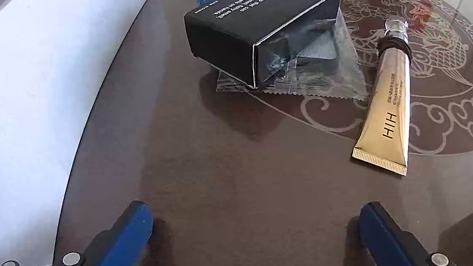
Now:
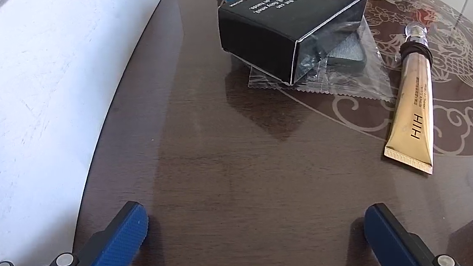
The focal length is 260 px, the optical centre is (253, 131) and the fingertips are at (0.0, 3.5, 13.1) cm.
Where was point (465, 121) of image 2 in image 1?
[448, 117]
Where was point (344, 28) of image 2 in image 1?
[316, 27]
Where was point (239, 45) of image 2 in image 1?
[205, 50]
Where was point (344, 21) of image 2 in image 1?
[313, 20]
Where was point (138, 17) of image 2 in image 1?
[119, 24]
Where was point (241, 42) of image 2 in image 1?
[207, 46]
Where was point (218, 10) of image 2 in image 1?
[184, 17]
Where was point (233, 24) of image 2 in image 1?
[199, 29]
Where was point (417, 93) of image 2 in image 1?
[392, 90]
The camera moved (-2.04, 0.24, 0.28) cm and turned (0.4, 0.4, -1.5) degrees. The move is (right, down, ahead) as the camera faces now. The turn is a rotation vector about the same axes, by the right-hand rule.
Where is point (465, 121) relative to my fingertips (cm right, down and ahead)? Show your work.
In image 1: (448, 117)
Lens distortion: too large to triangulate
Estimated depth ≈ 14.8 cm
Right of the camera ≈ 16.1 cm
Down from the camera ≈ -0.8 cm
From the fingertips = (right, down, depth) - fingertips = (16.1, -0.8, 14.8) - (0.0, 3.5, 13.1) = (16.1, -4.3, 1.7) cm
Is that point where the fingertips would close? no
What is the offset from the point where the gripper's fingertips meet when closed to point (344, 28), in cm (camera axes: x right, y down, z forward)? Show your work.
In image 1: (316, 27)
Lens distortion: too large to triangulate
Estimated depth ≈ 16.1 cm
Right of the camera ≈ 6.2 cm
Down from the camera ≈ -7.0 cm
From the fingertips = (right, down, depth) - fingertips = (6.2, -7.0, 16.1) - (0.0, 3.5, 13.1) = (6.2, -10.5, 3.0) cm
Is that point where the fingertips would close? no
